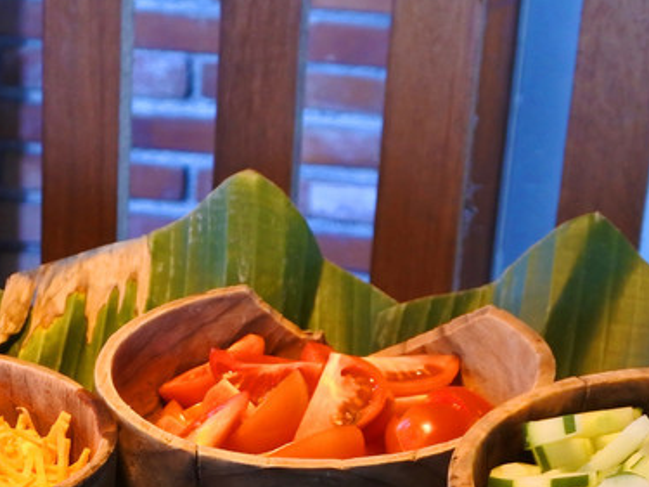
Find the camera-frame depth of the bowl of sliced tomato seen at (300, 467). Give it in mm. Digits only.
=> 794
